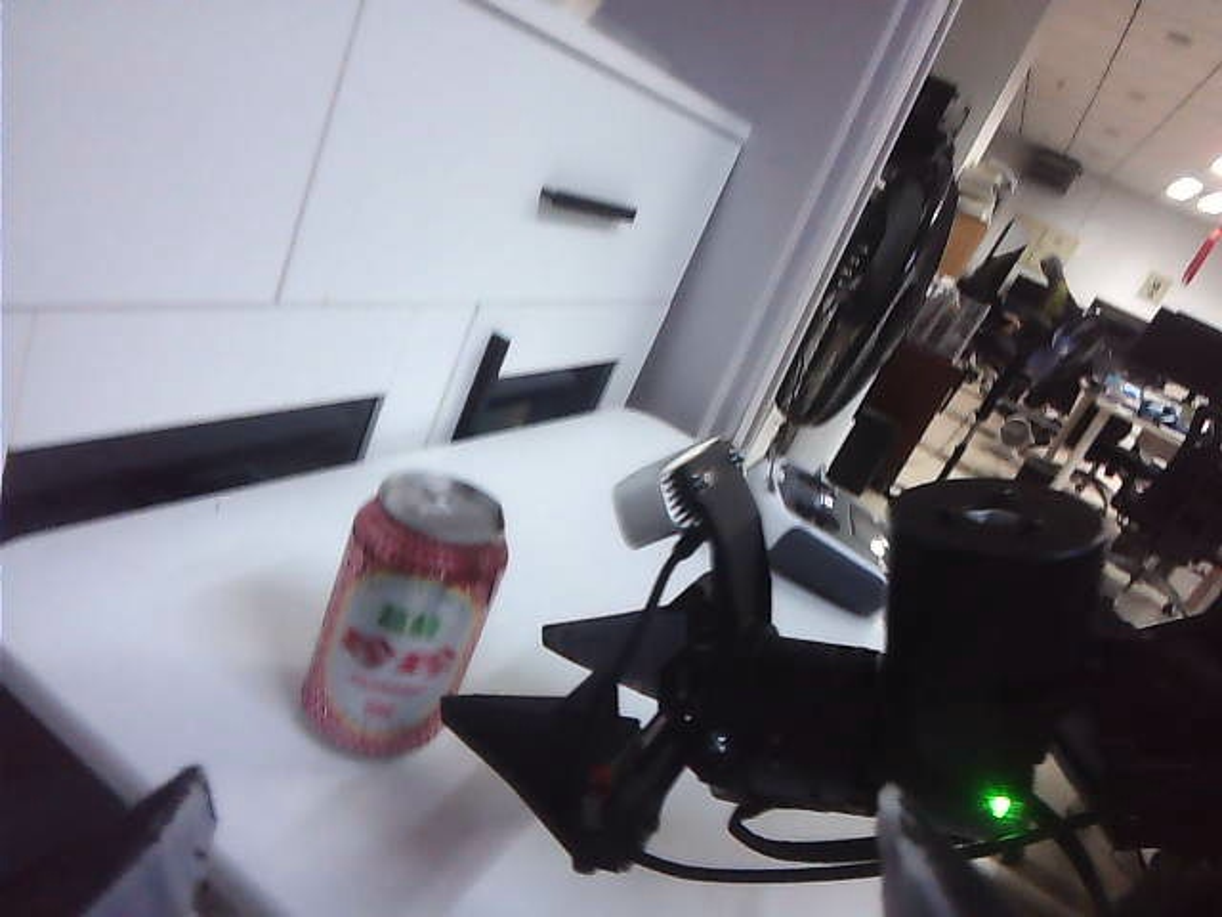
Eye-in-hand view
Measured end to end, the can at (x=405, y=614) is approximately 12.5 centimetres.
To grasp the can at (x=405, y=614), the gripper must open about 6.2 centimetres.
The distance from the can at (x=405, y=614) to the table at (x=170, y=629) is 13.5 centimetres.
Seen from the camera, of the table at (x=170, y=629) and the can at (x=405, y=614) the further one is the table.
